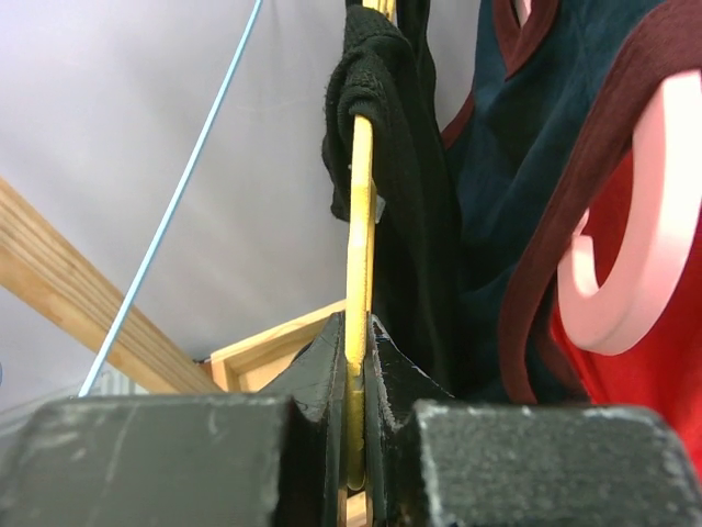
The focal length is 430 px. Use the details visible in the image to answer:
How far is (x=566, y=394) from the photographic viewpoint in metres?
0.283

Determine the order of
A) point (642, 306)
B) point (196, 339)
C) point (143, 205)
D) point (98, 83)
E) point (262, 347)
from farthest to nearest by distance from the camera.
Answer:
point (196, 339) > point (262, 347) > point (143, 205) > point (98, 83) > point (642, 306)

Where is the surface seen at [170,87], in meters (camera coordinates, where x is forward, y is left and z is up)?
(0.380, 0.168, 0.162)

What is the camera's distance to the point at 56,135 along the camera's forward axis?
1.236 feet

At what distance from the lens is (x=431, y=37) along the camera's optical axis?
417 millimetres

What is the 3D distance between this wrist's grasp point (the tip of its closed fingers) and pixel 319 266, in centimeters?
43.6

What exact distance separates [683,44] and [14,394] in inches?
29.54

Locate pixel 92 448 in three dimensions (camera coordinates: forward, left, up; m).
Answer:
(0.031, 0.020, -0.013)

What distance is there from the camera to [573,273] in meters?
0.132

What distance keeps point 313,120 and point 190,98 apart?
11.9 cm

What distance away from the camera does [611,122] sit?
0.336 feet

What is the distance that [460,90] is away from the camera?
0.459m

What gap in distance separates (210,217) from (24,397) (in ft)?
1.271

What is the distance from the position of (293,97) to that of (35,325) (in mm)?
406

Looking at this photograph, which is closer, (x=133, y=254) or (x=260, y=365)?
(x=133, y=254)

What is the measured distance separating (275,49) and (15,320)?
42.5cm

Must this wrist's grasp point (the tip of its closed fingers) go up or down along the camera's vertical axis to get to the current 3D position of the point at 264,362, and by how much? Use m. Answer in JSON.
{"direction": "down", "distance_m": 0.102}

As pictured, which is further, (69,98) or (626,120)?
(69,98)

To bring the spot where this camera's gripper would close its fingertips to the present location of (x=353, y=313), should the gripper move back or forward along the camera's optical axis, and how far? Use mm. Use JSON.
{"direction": "back", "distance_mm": 37}

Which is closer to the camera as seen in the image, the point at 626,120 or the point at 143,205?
the point at 626,120

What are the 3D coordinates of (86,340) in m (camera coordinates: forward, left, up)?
(0.261, 0.167, -0.043)

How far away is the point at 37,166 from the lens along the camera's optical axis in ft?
1.276

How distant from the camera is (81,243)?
45.2 cm

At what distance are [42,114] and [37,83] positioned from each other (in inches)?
1.01

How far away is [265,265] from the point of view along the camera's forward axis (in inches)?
21.75

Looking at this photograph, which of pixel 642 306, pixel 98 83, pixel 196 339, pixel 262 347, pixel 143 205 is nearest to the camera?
pixel 642 306

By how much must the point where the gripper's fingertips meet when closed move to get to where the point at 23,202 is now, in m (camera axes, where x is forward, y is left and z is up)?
(0.085, 0.184, 0.055)
